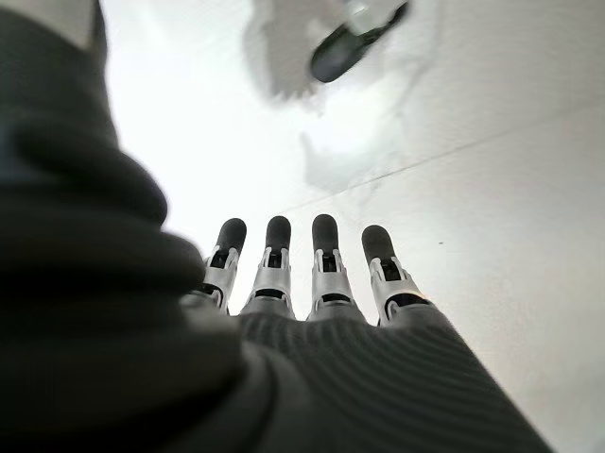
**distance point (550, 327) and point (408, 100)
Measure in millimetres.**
around 622 mm

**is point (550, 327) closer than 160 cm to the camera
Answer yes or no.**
yes

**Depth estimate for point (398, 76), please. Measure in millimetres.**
around 483 mm

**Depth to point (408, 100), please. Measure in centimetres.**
around 49.6 cm

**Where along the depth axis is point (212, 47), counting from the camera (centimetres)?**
around 50.4 cm

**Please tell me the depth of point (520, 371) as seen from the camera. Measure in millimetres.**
around 700 mm

